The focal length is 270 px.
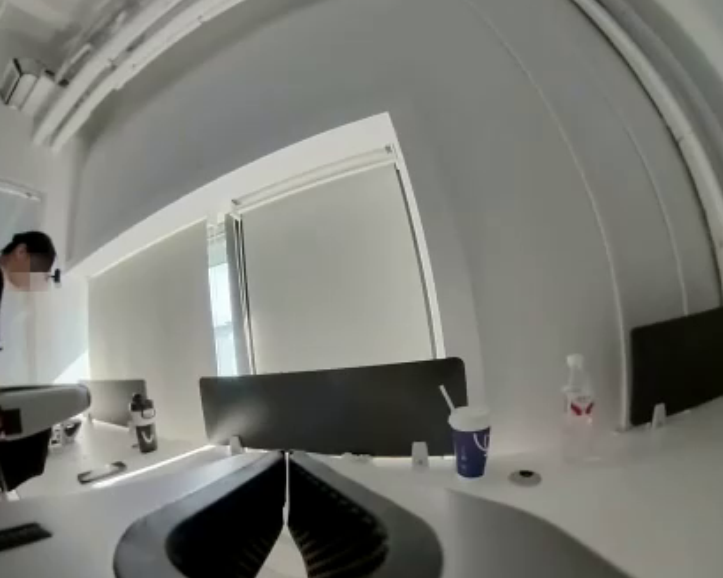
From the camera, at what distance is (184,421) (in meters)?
0.954

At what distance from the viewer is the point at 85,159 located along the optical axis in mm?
1332

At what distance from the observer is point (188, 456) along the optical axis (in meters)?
0.624

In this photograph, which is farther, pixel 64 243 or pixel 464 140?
pixel 64 243

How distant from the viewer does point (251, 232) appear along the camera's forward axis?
108.5 cm

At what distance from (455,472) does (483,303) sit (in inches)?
16.70

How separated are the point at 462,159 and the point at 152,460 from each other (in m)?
1.341

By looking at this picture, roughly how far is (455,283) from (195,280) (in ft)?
3.443

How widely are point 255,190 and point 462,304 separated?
36.67 inches

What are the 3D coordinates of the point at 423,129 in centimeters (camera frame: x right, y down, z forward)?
(21.0, -49.4, 80.5)

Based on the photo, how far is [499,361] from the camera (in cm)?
69.6

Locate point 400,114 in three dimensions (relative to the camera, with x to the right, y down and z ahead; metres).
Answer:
(0.149, -0.569, 0.827)

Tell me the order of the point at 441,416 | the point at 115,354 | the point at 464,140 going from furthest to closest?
the point at 115,354
the point at 464,140
the point at 441,416

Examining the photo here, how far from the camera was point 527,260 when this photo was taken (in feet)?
2.379

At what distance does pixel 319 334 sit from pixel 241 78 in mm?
1245

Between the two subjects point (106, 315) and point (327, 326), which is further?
point (106, 315)

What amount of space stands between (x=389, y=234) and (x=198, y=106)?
45.11 inches

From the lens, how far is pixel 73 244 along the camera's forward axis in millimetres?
1183

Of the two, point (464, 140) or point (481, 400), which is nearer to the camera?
point (481, 400)

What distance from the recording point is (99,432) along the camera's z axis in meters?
0.739

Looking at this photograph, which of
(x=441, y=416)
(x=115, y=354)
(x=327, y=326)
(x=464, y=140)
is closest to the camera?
(x=441, y=416)

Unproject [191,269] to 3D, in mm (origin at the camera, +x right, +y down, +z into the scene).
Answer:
(-773, -106, 1067)

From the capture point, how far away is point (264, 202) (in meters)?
1.081
